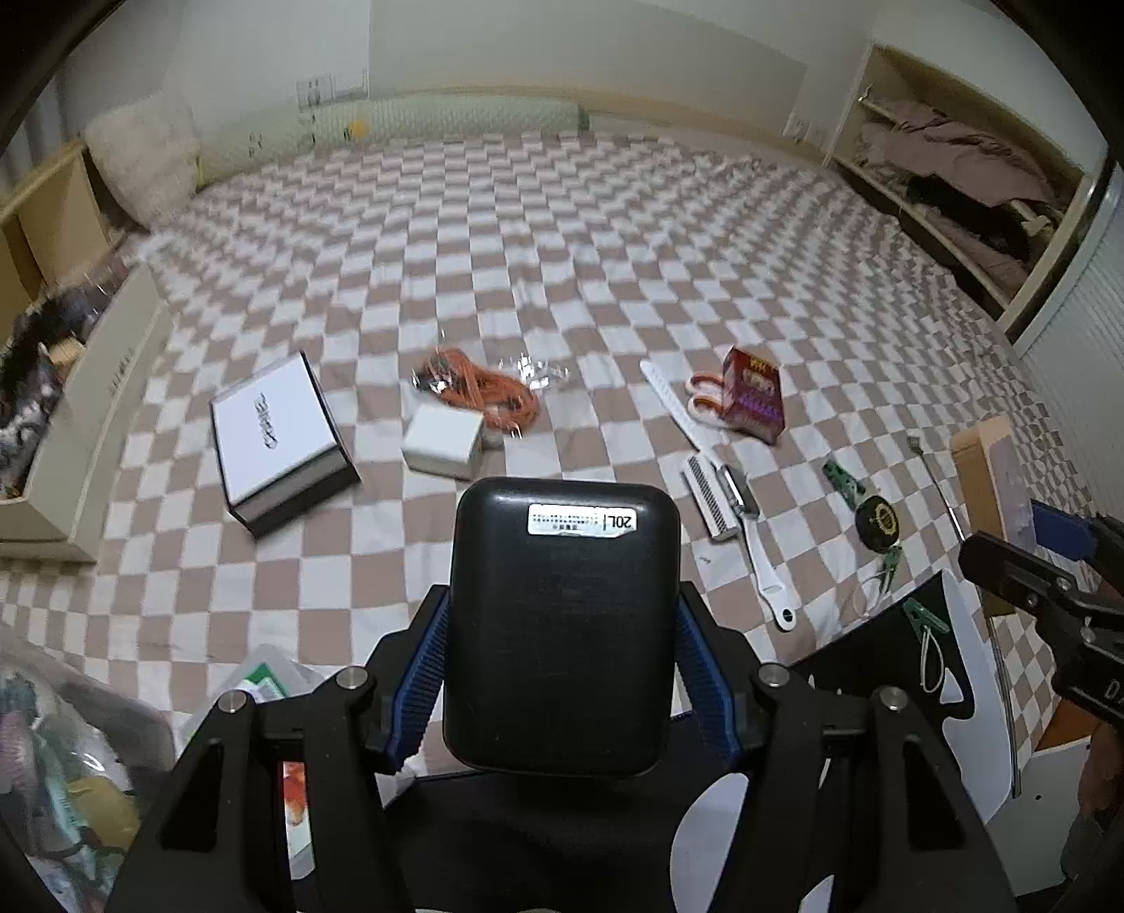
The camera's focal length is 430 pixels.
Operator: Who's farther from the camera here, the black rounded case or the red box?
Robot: The red box.
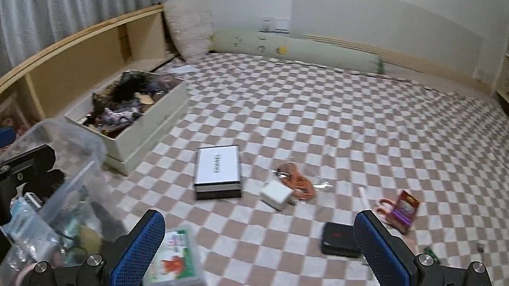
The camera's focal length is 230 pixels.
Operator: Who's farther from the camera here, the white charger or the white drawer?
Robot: The white drawer.
